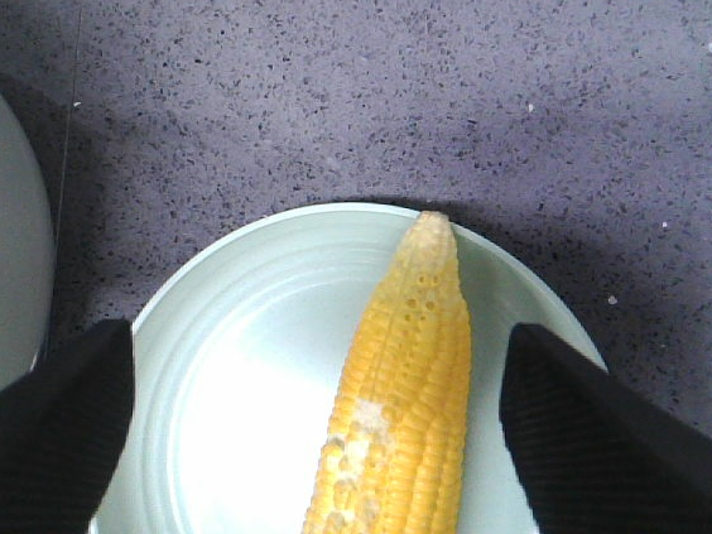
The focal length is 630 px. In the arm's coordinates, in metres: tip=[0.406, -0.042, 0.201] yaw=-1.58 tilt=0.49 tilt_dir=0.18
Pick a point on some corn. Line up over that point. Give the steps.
Corn: pixel (390, 463)
Where the gripper would land: (349, 329)
Error right in the picture ≈ 0.014 m
Error up in the picture ≈ -0.035 m
Picture right, in the arm's axes = (cos(yaw), sin(yaw)) = (cos(-1.58), sin(-1.58)) = (-0.009, -1.000)
Picture up, in the arm's axes = (-sin(yaw), cos(yaw)) = (1.000, -0.009)
Move = error right × picture right + error up × picture up = 0.014 × (-0.009, -1.000) + (-0.035) × (1.000, -0.009) = (-0.035, -0.014) m
Goal = tip + move = (0.406, -0.042) + (-0.035, -0.014) = (0.371, -0.056) m
Length of the move = √((-0.035)² + (-0.014)²) = 0.038 m
Already lined up (within 0.02 m)? 0.038 ≥ 0.02, so no
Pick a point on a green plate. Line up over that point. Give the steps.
Green plate: pixel (244, 337)
Where the gripper would land: (349, 329)
Error right in the picture ≈ -0.041 m
Error up in the picture ≈ -0.004 m
Picture right, in the arm's axes = (cos(yaw), sin(yaw)) = (cos(-1.58), sin(-1.58)) = (-0.009, -1.000)
Picture up, in the arm's axes = (-sin(yaw), cos(yaw)) = (1.000, -0.009)
Move = error right × picture right + error up × picture up = -0.041 × (-0.009, -1.000) + (-0.004) × (1.000, -0.009) = (-0.004, 0.041) m
Goal = tip + move = (0.406, -0.042) + (-0.004, 0.041) = (0.402, -0.001) m
Length of the move = √((-0.004)² + 0.041²) = 0.041 m
Already lined up (within 0.02 m)? 0.041 ≥ 0.02, so no
